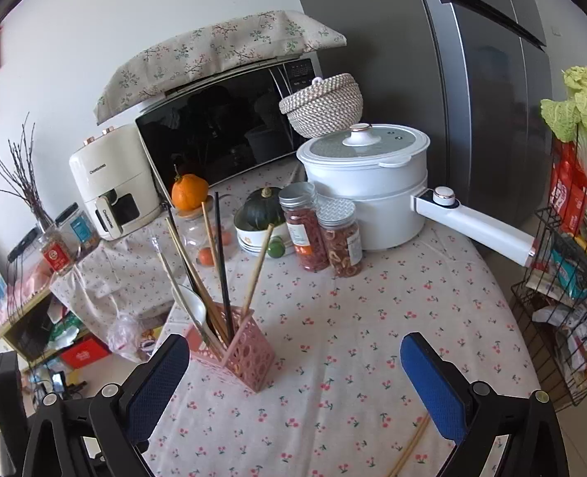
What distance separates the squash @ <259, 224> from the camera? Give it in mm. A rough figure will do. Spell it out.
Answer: four hundred seventy-nine millimetres
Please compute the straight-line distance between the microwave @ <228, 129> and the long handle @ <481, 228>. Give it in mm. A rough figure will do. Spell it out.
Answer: five hundred forty-nine millimetres
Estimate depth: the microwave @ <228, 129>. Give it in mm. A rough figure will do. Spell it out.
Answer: five hundred fifty-four millimetres
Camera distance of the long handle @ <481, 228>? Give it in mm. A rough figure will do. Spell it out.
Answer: two hundred seventy-seven millimetres
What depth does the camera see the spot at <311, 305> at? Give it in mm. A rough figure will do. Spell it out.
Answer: three hundred eighty-four millimetres
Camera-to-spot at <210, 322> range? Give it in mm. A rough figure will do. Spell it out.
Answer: two hundred eighty-five millimetres
